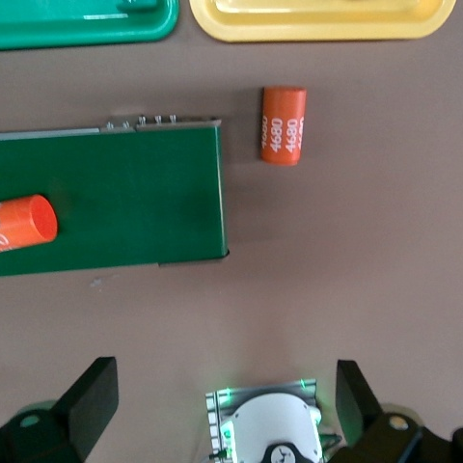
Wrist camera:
To end up at the yellow tray seen at (230, 19), should the green tray seen at (135, 197) be nudged left or right?

right

down or up in the image to bring the gripper closer to the green tray seen at (135, 197)?

up

Considering only vertical motion in the image, which direction moves the gripper away from the yellow tray seen at (230, 19)?

down

